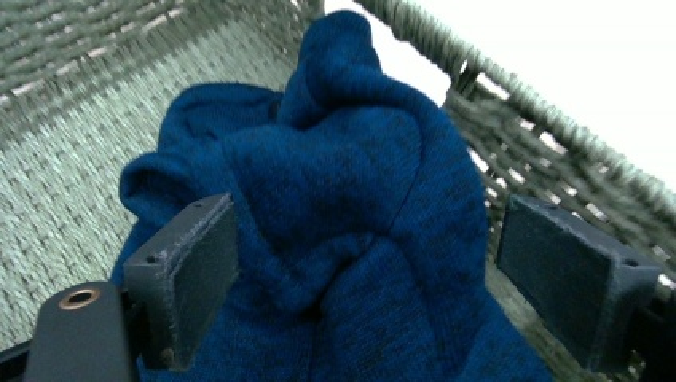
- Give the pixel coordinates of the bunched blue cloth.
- (x=351, y=207)
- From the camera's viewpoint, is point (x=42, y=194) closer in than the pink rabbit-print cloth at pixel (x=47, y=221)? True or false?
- not in the image
